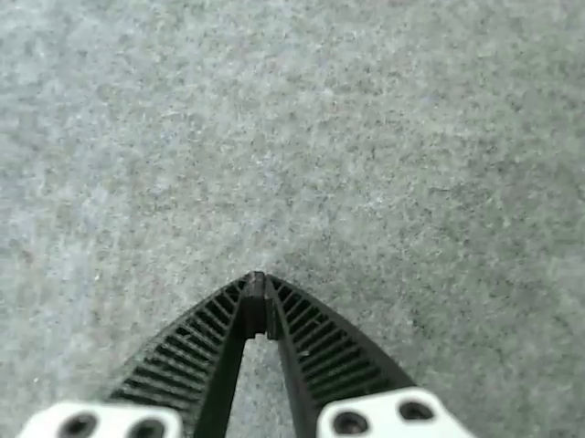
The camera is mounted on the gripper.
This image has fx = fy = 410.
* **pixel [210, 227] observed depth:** 0.14 m
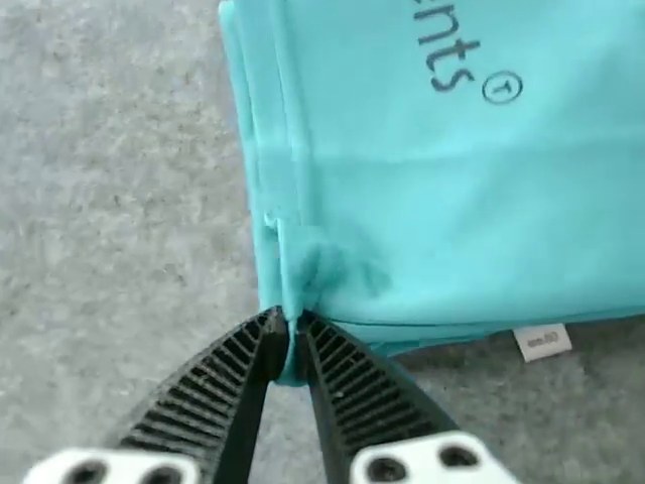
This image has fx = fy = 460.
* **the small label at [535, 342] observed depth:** 0.14 m
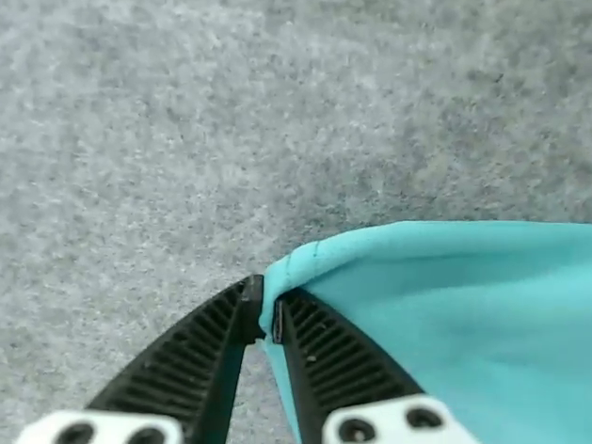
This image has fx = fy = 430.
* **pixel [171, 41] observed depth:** 0.12 m
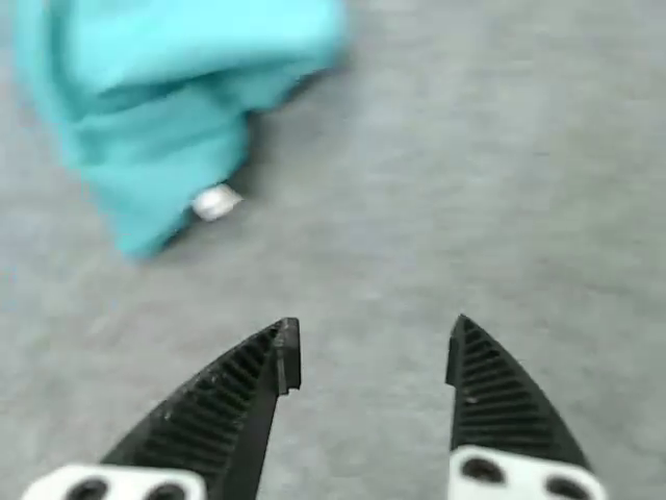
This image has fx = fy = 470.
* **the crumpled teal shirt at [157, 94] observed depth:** 0.23 m
